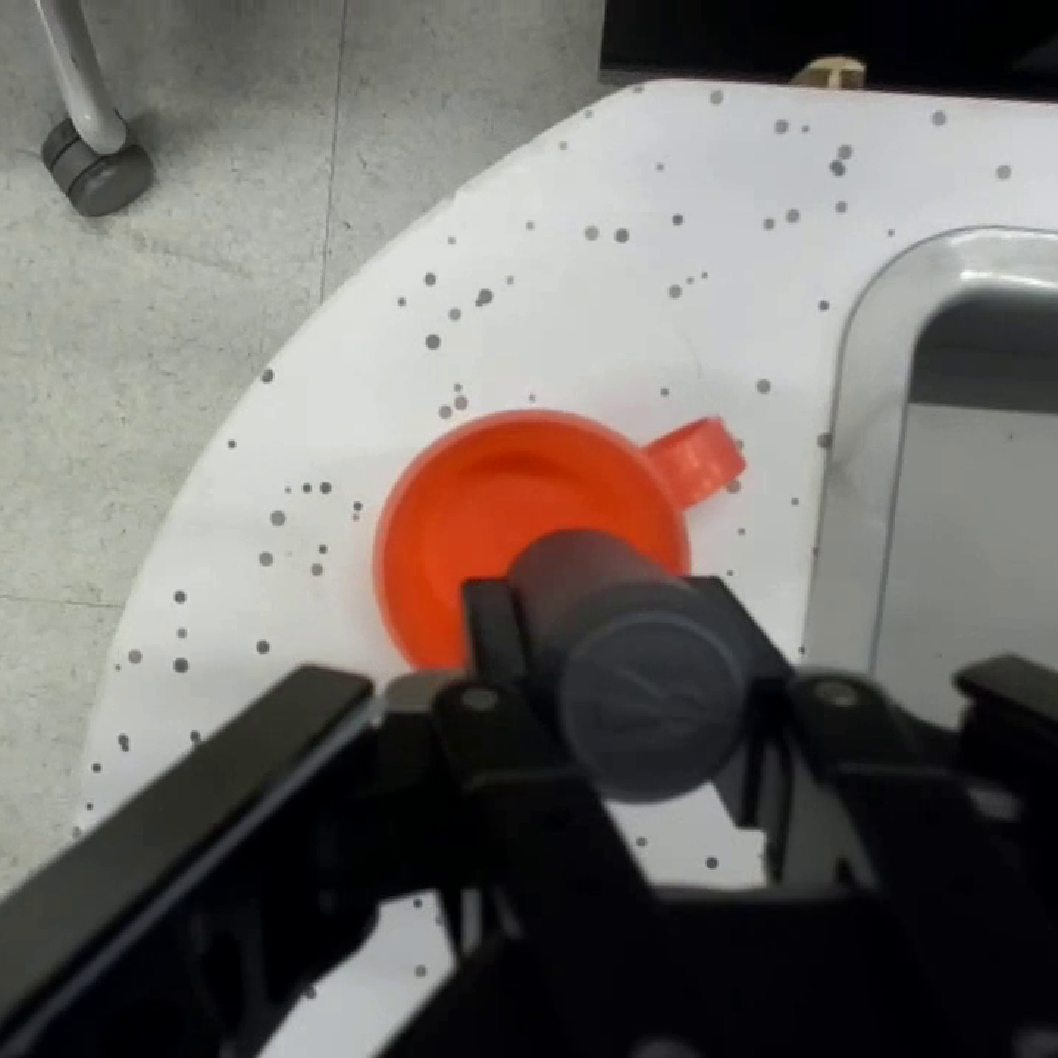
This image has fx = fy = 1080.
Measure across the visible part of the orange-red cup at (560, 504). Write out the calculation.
Actual size ≈ 7.4 cm
Endpoints: (375, 581), (730, 435)
Apparent size = √((730 - 375)² + (581 - 435)²) = 384 px
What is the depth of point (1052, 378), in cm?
29.1
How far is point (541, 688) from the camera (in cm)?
13.6
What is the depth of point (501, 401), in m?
0.237
